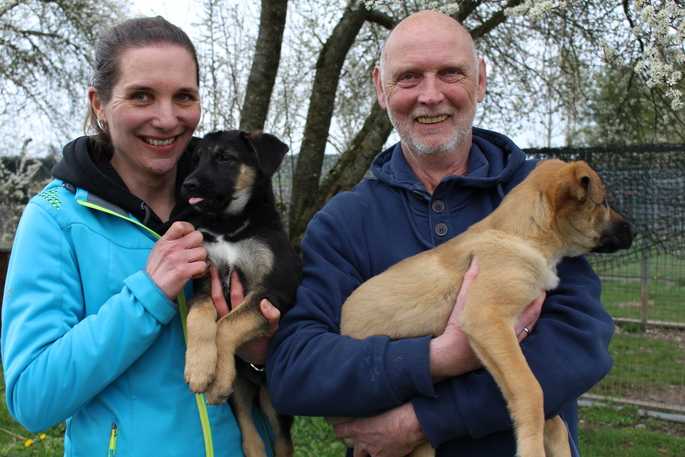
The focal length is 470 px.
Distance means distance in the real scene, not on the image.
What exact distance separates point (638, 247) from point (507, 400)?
6199mm

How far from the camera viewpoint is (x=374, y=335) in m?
2.55

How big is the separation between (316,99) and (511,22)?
5078 millimetres

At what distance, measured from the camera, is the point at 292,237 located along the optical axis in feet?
21.6

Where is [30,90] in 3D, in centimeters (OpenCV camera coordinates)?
(-910, -401, 1361)

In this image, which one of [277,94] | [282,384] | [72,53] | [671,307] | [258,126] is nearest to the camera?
[282,384]

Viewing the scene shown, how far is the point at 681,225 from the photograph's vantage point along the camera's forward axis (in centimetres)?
678

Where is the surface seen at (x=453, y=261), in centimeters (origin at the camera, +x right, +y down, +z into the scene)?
(62, 19, 260)

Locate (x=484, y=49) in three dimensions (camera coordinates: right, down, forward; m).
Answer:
(2.94, -3.72, 9.66)

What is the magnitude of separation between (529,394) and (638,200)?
238 inches

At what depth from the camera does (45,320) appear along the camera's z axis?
2.03 metres

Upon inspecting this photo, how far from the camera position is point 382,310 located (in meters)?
2.61

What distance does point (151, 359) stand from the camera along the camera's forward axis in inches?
93.0

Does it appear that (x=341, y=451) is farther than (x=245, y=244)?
Yes

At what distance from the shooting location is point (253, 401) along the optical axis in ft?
10.1

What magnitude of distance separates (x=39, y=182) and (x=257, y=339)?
15.6 metres

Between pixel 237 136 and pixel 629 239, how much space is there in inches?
107

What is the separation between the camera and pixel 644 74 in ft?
21.6

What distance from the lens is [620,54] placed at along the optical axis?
5941mm

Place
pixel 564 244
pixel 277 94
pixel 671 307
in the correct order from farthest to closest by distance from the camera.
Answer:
pixel 277 94, pixel 671 307, pixel 564 244

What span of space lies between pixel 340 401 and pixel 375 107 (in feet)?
18.3

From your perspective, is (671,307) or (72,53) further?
(72,53)

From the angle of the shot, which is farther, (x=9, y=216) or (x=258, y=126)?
(x=9, y=216)
